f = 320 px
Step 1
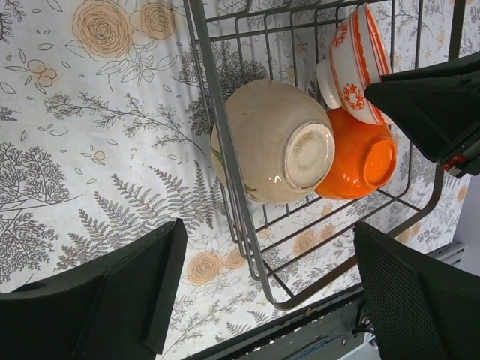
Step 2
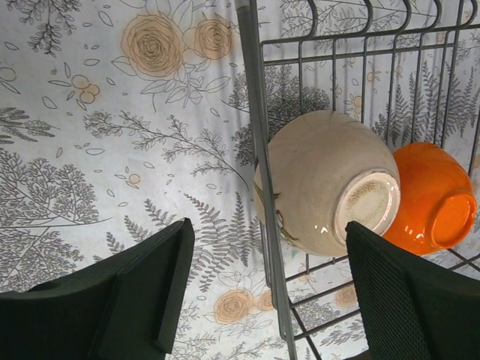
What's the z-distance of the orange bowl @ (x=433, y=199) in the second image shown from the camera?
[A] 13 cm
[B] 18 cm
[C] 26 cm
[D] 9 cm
C
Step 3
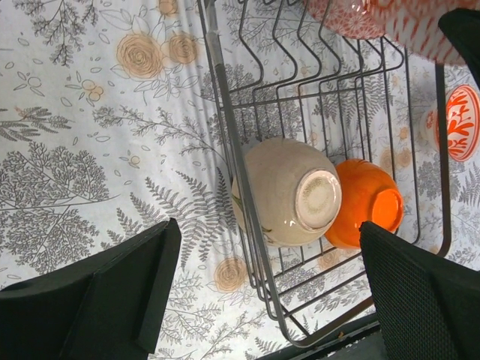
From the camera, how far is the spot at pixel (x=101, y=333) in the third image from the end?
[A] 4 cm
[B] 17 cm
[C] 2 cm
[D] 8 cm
D
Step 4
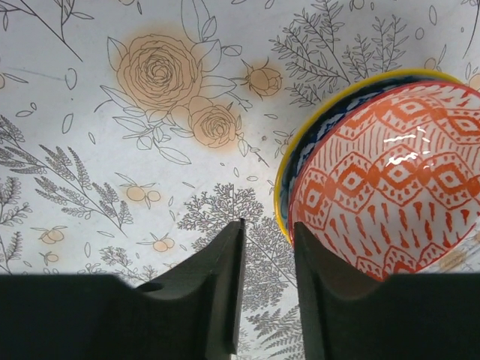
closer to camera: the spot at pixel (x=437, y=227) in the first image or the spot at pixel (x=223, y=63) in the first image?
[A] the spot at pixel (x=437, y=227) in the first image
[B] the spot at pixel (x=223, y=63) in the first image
B
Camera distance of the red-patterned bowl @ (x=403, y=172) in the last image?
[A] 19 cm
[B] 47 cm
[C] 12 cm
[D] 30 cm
A
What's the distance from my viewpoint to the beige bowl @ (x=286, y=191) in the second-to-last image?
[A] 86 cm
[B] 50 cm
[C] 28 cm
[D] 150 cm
C
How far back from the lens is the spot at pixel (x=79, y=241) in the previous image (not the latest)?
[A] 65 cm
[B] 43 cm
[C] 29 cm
C
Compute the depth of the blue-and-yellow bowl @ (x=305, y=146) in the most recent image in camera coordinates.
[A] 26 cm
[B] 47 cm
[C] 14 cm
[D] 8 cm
C
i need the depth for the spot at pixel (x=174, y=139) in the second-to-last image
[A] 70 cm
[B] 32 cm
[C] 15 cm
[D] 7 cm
B
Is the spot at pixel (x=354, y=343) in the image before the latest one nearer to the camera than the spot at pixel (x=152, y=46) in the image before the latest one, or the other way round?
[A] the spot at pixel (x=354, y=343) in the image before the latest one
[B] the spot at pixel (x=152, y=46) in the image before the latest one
B
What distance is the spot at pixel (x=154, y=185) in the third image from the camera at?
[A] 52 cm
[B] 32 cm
B
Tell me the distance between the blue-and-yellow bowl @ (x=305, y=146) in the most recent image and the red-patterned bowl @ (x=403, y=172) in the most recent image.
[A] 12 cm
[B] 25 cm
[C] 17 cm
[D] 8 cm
D
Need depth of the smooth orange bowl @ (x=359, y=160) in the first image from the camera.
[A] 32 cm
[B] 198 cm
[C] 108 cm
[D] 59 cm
A
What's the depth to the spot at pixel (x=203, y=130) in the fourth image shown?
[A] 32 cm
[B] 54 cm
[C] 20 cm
C
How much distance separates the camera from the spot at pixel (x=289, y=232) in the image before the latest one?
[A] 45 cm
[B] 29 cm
B
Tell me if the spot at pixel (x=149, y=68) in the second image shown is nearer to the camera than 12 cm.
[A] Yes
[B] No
B
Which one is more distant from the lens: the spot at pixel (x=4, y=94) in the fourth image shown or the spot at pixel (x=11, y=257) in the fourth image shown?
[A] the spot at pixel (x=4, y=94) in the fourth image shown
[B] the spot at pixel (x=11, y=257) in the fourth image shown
B
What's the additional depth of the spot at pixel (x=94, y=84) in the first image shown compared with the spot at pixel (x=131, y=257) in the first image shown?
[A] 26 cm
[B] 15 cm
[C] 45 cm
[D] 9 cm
B
